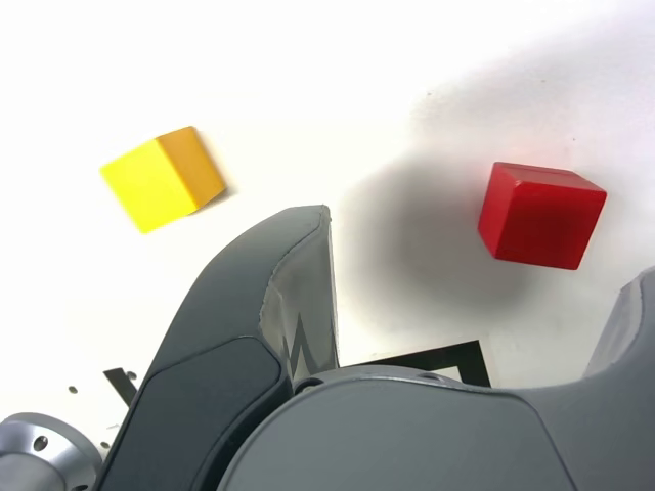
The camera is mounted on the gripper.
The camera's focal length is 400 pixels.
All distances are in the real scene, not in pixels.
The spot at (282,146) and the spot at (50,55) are 14 centimeters apart.
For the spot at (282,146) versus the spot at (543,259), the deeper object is the spot at (282,146).
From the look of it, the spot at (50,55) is 22 centimeters from the camera.
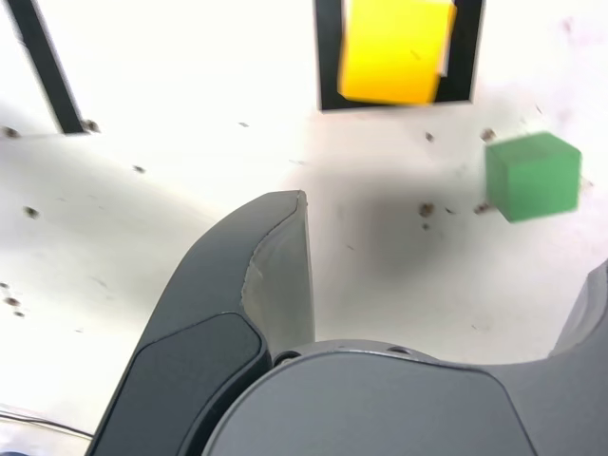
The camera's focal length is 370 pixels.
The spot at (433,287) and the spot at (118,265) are 27 centimeters apart.
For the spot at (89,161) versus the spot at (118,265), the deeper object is the spot at (118,265).
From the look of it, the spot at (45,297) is 36 centimeters from the camera.
